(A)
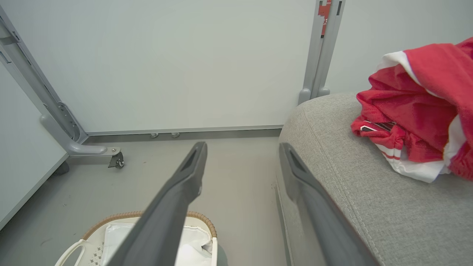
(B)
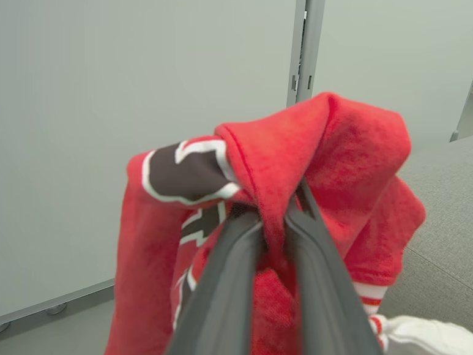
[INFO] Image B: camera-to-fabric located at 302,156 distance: 8.8 cm.
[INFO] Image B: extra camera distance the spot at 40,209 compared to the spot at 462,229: 14.1 cm.
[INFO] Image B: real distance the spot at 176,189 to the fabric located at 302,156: 3.8 cm.
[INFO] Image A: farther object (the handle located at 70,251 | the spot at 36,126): The spot at 36,126.
